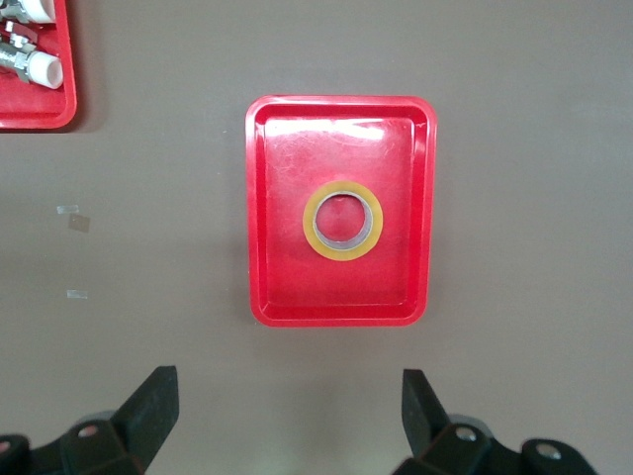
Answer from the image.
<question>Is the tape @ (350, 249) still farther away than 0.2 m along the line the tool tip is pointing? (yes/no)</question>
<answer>Yes</answer>
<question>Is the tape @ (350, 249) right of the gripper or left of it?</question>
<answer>Right</answer>
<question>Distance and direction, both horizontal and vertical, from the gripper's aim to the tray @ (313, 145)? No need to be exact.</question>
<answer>0.01 m to the right, then 0.15 m up</answer>
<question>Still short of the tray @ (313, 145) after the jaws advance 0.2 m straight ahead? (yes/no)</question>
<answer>Yes</answer>
